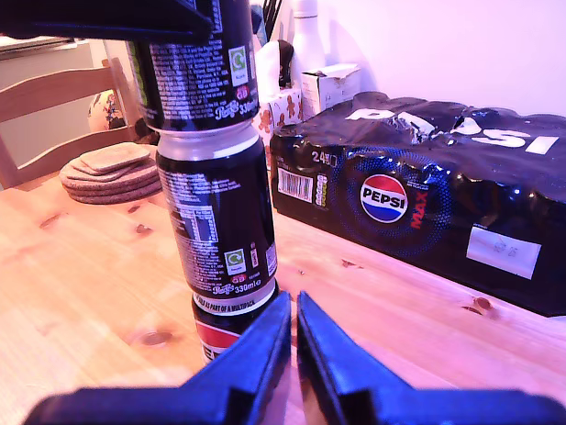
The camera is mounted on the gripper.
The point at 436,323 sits 397 millimeters from the camera.
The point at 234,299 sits 272 millimeters from the camera.
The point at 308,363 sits 100 millimeters from the camera.
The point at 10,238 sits 599 millimeters from the camera.
